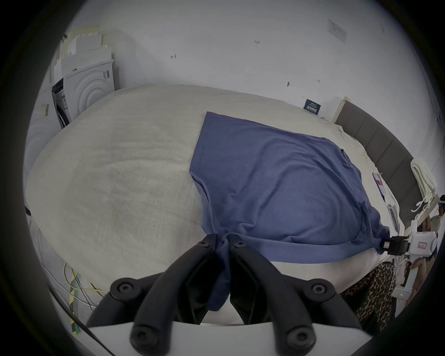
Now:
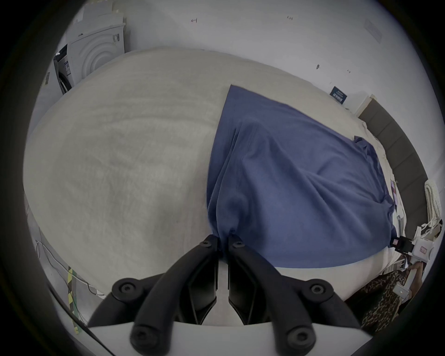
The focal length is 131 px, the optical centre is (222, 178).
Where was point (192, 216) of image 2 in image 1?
[163, 222]
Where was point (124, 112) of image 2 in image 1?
[119, 154]
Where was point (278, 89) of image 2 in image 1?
[241, 118]
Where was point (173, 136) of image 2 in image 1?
[153, 172]
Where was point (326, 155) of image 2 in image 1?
[279, 169]
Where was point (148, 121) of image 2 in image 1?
[136, 162]
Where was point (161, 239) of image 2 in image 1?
[145, 237]
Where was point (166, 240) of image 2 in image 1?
[148, 237]
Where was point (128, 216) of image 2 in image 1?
[125, 224]
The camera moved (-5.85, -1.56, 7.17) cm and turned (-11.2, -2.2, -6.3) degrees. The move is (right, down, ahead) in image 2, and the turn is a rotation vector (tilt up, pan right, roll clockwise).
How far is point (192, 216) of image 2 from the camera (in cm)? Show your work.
Same point in image 1: (163, 222)
Lens distortion: too large to triangulate
Estimated depth: about 12.0 cm
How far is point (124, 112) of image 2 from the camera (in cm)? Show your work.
Same point in image 1: (119, 154)
Lens distortion: too large to triangulate
Estimated depth: about 17.2 cm
